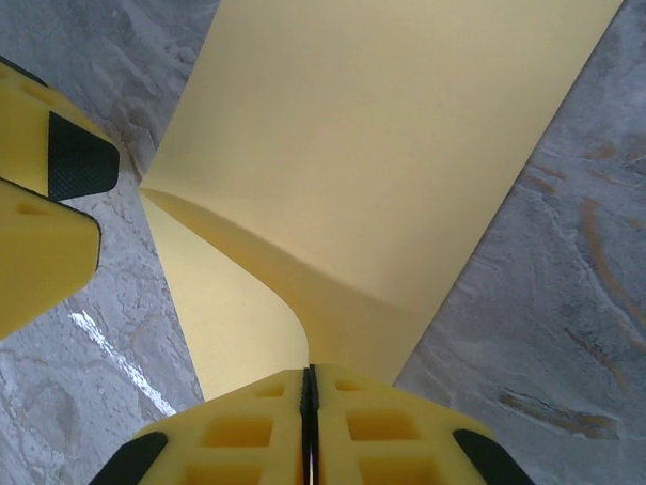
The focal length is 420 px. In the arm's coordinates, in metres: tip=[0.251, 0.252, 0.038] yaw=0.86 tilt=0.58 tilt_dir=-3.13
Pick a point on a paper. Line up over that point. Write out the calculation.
Paper: at (390, 122)
Spot straight below the gripper: (345, 354)
Offset right in the picture ≈ 0.013 m
Offset up in the picture ≈ 0.063 m
Picture right, in the arm's axes = (cos(yaw), sin(yaw)) = (cos(0.86), sin(0.86)) = (0.652, 0.758)
Picture up, in the arm's axes = (-sin(yaw), cos(yaw)) = (-0.758, 0.652)
Move = offset right * picture right + offset up * picture up = 0.013 * (0.652, 0.758) + 0.063 * (-0.758, 0.652) = (-0.039, 0.051) m
New position = tip + move = (0.251, 0.252) + (-0.039, 0.051) = (0.212, 0.303) m
Distance to move = sqrt((-0.039)^2 + 0.051^2) = 0.064 m
Lined up before moving (within 0.02 m)? 0.064 >= 0.02, so no
